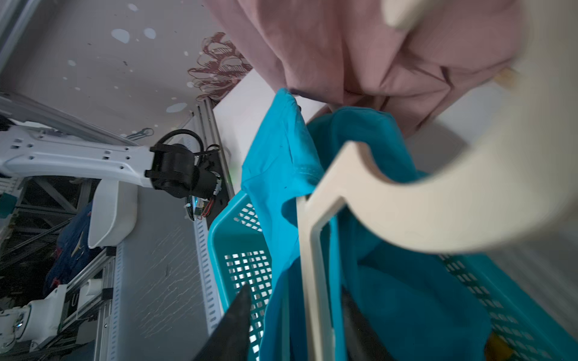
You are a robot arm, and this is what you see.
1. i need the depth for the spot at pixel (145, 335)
That's 48.3 cm.
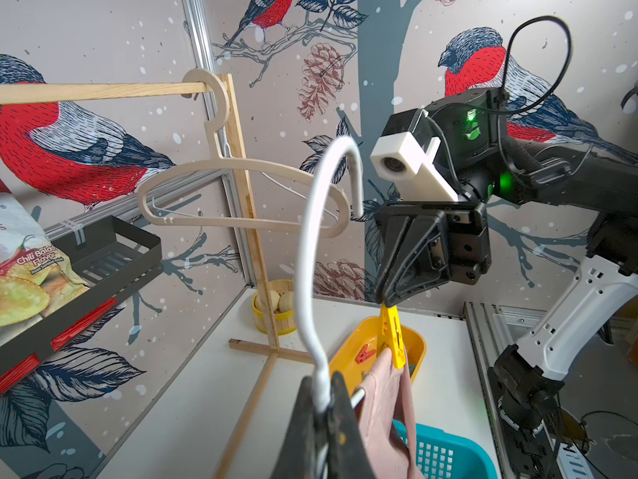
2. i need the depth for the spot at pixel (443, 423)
That's 54.7 cm.
